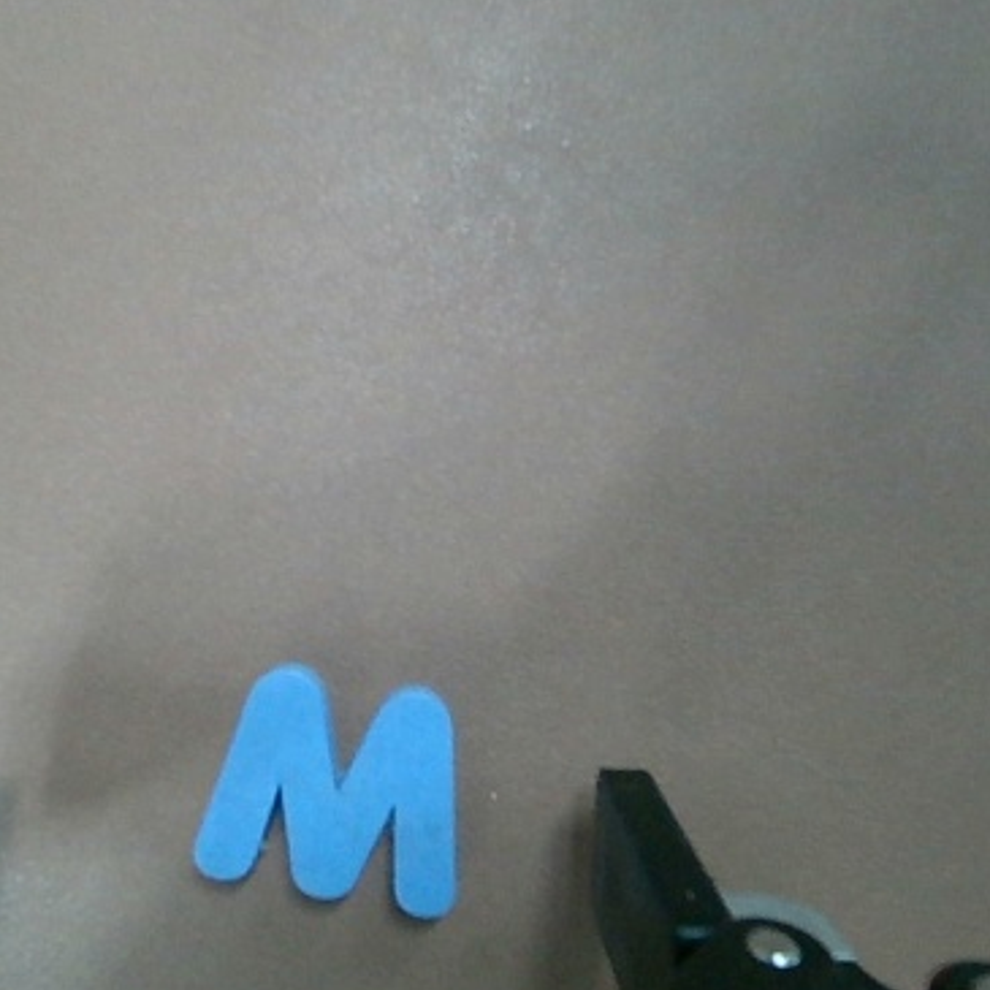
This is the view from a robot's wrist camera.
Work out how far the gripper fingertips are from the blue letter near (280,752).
Distance is 1.9 centimetres.
